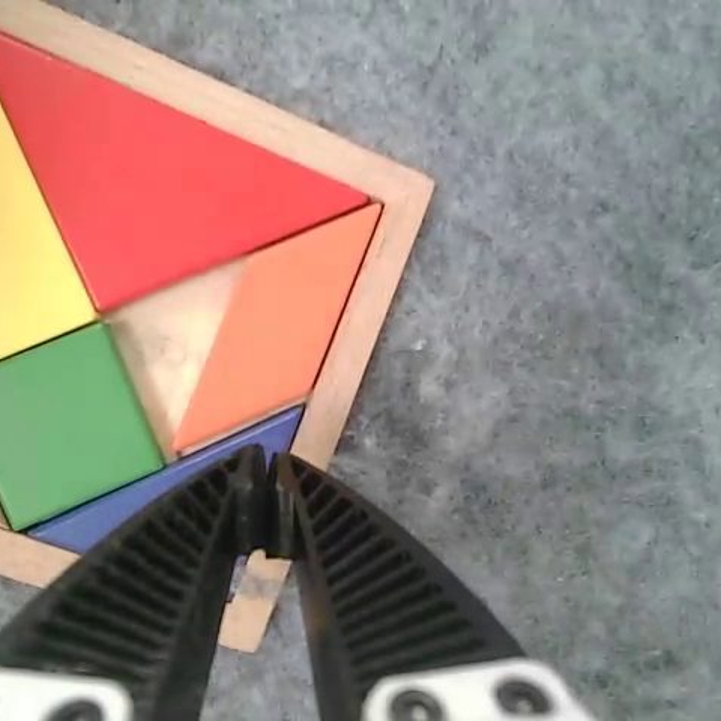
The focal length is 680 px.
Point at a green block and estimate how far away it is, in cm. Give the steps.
Location: (53, 416)
Opposite edges: (25, 352), (90, 499)
Size in pixels = sqrt((90 - 25)**2 + (499 - 352)**2) = 161 px
Actual size ~ 3.5 cm
Depth = focal length * actual size / size in pixels = 680 * 3.5 / 161 = 14.8 cm
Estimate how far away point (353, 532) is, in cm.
10.7
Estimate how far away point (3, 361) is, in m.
0.148
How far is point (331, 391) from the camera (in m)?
0.161
